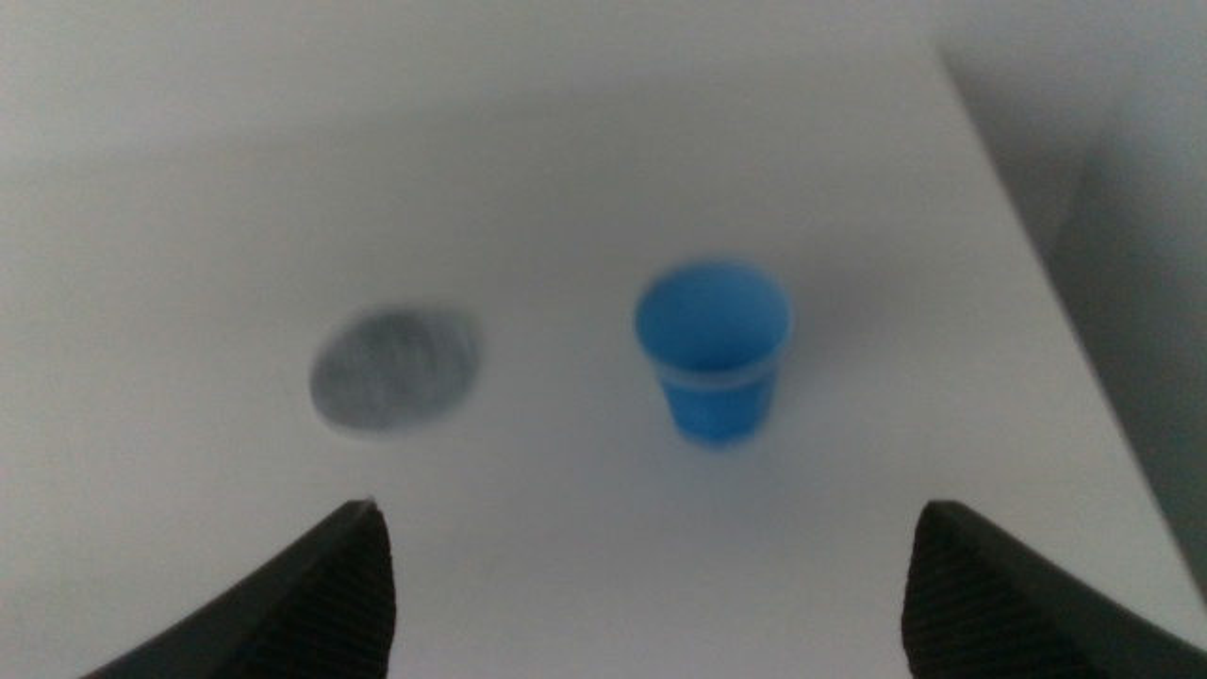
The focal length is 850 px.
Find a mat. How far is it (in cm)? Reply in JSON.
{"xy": [395, 366], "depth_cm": 46.8}
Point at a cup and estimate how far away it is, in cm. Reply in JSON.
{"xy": [713, 349], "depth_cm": 40.7}
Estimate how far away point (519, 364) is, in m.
0.454
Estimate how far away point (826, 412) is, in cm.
41.7
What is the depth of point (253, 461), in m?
0.442
